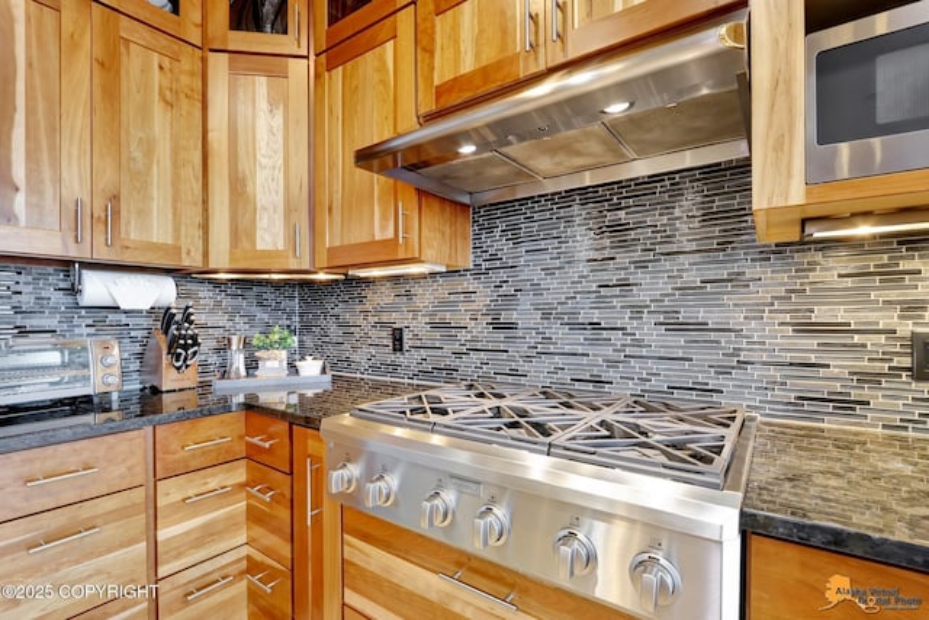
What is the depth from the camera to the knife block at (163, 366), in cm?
178.0
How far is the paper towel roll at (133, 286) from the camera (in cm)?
172.9
